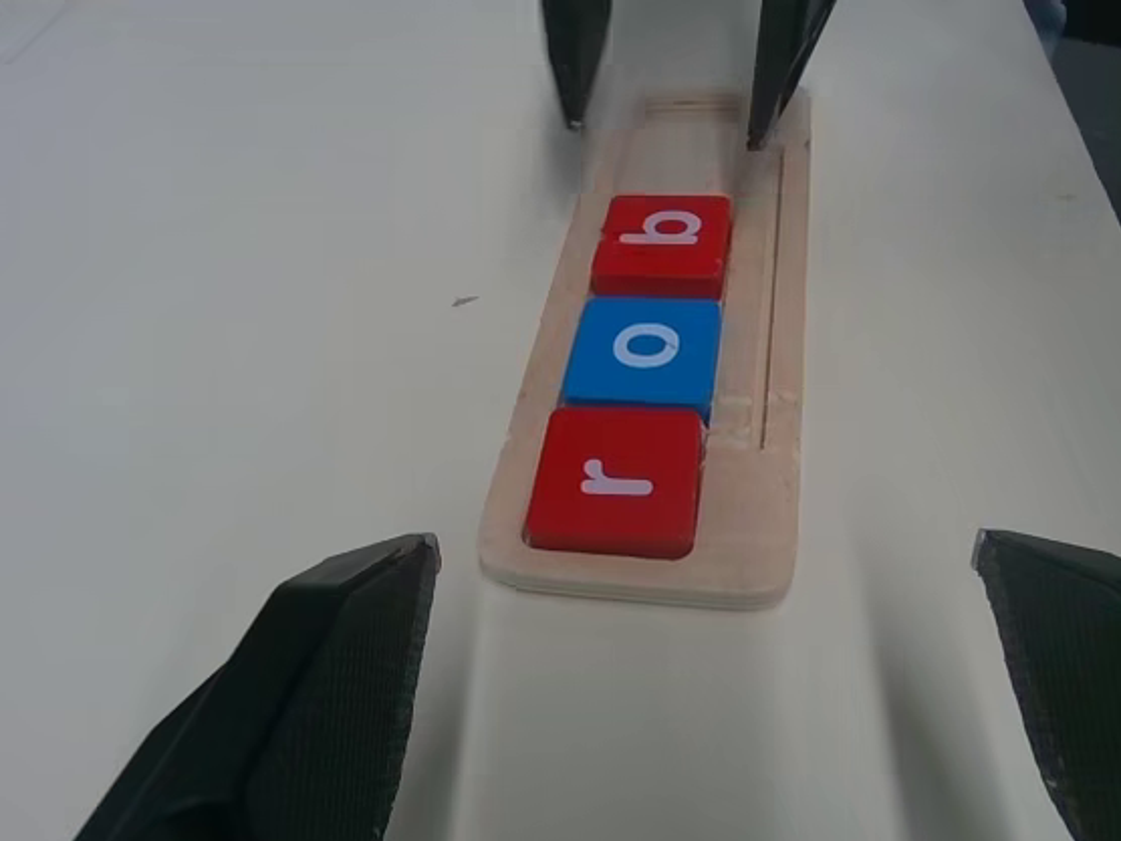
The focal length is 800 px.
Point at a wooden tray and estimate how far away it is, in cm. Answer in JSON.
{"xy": [682, 142], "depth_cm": 20.6}
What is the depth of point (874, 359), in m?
0.163
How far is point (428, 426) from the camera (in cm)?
16.1
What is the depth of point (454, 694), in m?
0.127
